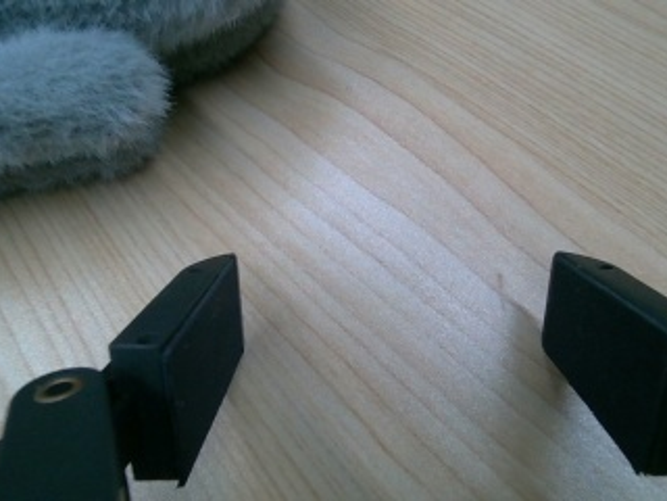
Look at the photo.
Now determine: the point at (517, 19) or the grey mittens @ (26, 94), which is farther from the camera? the point at (517, 19)
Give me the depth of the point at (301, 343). 10.6 cm
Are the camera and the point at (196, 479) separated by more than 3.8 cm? yes
